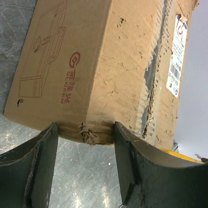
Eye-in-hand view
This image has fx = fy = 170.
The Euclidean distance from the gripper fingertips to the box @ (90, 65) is 5.3 centimeters.
